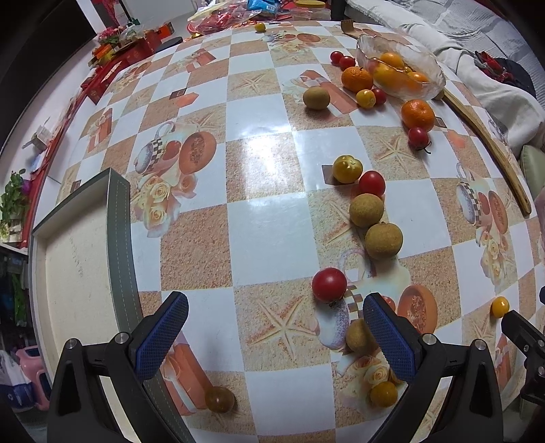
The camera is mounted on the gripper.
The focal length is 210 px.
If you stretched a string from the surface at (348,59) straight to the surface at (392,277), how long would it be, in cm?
27.1 cm

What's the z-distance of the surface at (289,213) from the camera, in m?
0.161 m

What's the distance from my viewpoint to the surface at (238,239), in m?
0.159 m

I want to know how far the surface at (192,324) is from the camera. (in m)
0.143 m

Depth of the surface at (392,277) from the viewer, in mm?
139 mm

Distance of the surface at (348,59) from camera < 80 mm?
no

